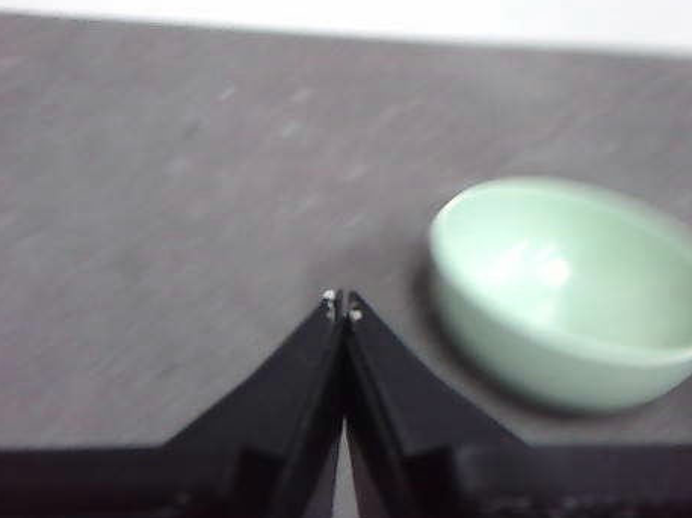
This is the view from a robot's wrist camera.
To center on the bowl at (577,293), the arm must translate right.
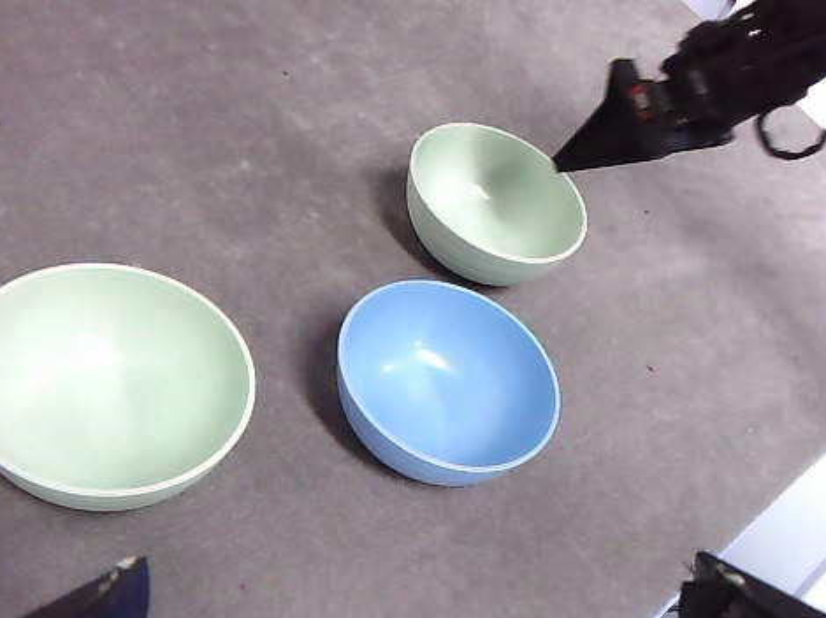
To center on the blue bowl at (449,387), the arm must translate right.
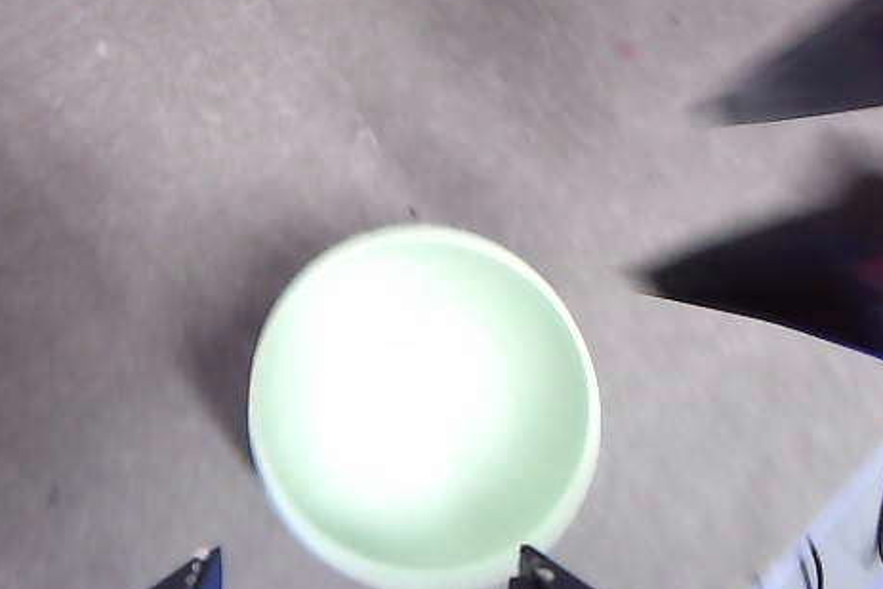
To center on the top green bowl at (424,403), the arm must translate right.
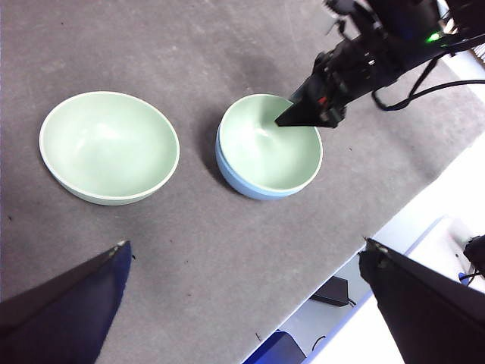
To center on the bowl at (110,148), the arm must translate left.
